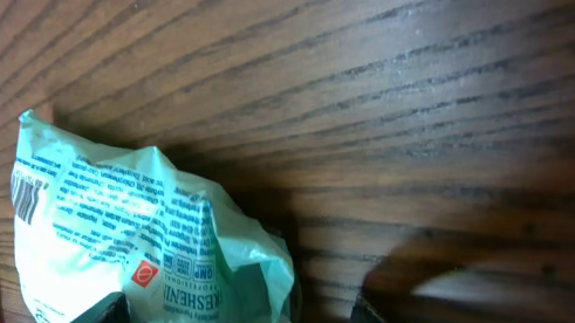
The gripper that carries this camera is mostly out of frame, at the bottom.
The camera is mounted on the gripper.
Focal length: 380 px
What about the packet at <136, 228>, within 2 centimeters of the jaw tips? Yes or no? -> No.
